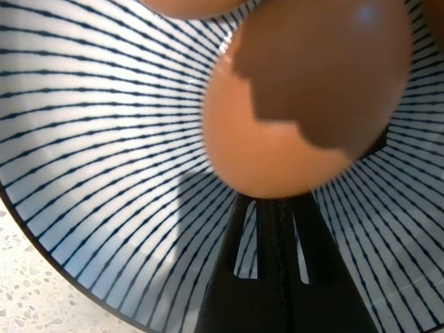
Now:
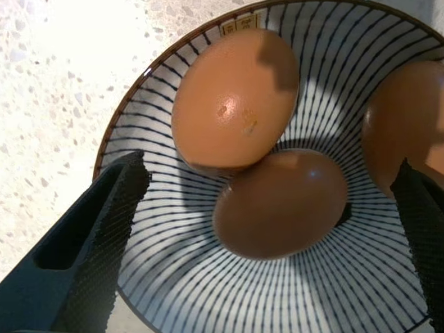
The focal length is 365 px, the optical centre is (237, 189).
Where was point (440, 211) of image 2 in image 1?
on the gripper
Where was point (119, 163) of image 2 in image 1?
on the gripper
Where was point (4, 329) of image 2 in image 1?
on the gripper
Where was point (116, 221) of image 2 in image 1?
on the gripper
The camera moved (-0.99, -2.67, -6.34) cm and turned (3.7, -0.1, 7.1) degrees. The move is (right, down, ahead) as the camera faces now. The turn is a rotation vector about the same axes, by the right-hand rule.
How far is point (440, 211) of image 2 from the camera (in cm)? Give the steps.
In image 1: it moves with the camera, so can't triangulate
Estimated depth ≈ 10.0 cm
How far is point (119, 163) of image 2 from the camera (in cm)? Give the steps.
In image 1: it moves with the camera, so can't triangulate
Estimated depth ≈ 11.0 cm
